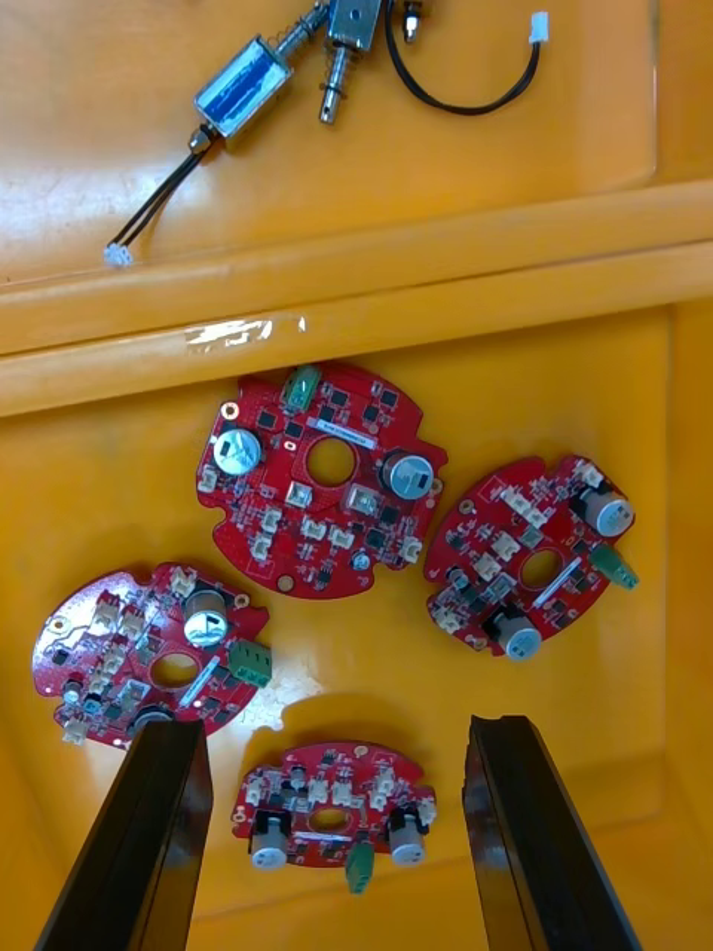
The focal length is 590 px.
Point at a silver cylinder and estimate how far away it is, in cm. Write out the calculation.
Pixel: (207, 618)
Edge pixels: (206, 590), (206, 647)
Apparent size = 647 - 590 = 57 px
Real size: about 2.1 cm
Depth = focal length * real size / apparent size = 590 * 2.1 / 57 = 21.7 cm
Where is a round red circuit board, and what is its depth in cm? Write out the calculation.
Pixel: (479, 559)
Edge pixels: (447, 631), (602, 475)
Apparent size = sqrt((602 - 447)^2 + (631 - 475)^2) = 220 px
Real size: about 8.7 cm
Depth = focal length * real size / apparent size = 590 * 8.7 / 220 = 23.3 cm
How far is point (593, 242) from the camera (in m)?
0.154
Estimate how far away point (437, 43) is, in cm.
19.3
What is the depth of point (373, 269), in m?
0.150
